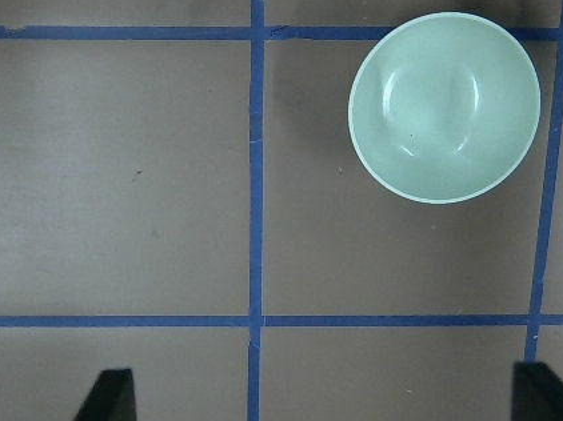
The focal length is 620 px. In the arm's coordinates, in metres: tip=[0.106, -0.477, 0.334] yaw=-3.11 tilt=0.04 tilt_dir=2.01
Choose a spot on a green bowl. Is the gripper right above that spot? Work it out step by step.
Green bowl: pixel (444, 103)
Where the gripper would land: (282, 165)
Gap right in the picture ≈ 0.127 m
Gap up in the picture ≈ 0.047 m
Picture right, in the arm's axes = (cos(yaw), sin(yaw)) = (cos(-3.11), sin(-3.11)) = (-1.000, -0.032)
Picture up, in the arm's axes = (-sin(yaw), cos(yaw)) = (0.032, -1.000)
Move = gap right * picture right + gap up * picture up = 0.127 * (-1.000, -0.032) + 0.047 * (0.032, -1.000) = (-0.125, -0.051) m
New position = tip + move = (0.106, -0.477) + (-0.125, -0.051) = (-0.019, -0.528) m
Length of the move = sqrt((-0.125)^2 + (-0.051)^2) = 0.135 m
Lined up (within 0.02 m)? 0.135 >= 0.02, so no
